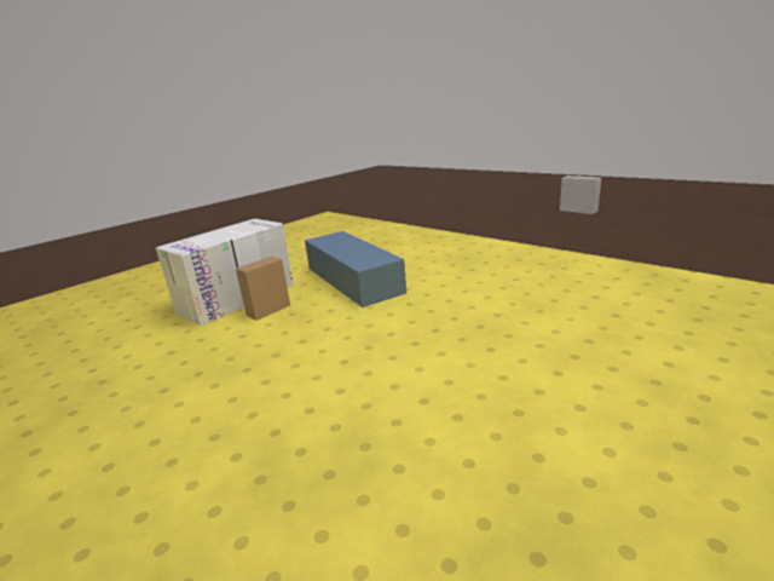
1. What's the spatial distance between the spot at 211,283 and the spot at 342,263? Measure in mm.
~150 millimeters
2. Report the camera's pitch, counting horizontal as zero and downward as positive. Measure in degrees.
~23°
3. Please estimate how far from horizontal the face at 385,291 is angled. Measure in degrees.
~90°
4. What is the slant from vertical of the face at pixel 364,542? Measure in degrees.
~90°
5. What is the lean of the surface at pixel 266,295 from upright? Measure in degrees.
~0°
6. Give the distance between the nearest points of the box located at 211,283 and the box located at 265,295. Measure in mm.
~26 millimeters
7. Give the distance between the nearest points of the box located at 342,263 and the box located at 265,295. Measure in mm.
~64 millimeters
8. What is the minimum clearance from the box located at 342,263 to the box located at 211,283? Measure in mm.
~39 millimeters
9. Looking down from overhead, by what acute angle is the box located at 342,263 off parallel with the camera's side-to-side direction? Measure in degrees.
~60°
